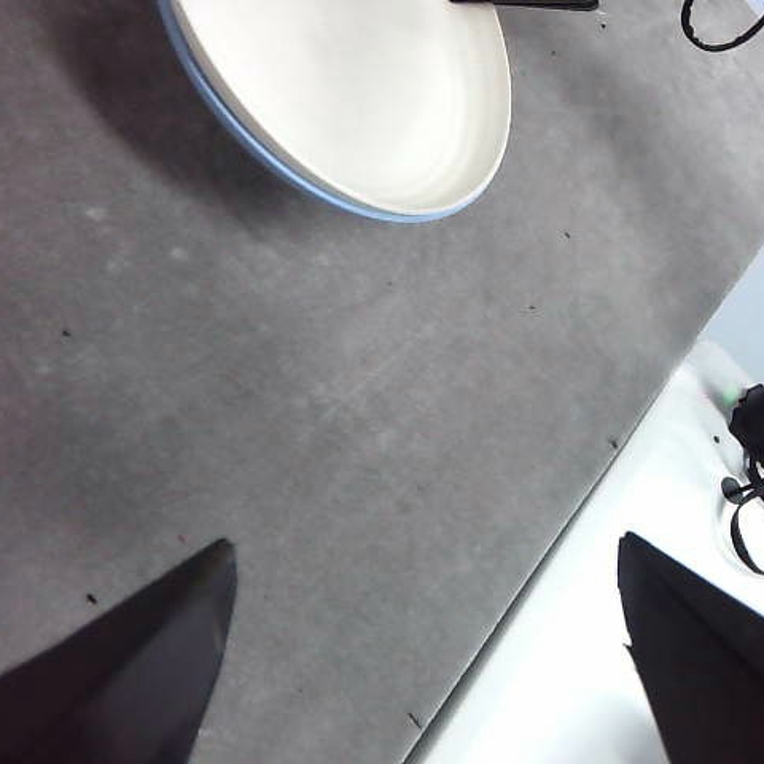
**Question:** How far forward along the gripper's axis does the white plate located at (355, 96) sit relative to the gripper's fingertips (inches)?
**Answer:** about 12.4 inches

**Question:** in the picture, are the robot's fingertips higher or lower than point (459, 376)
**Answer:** lower

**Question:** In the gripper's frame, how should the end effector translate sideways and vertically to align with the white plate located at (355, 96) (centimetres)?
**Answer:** left 4.0 centimetres / up 7.9 centimetres

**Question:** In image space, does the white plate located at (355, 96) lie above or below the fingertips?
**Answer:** above

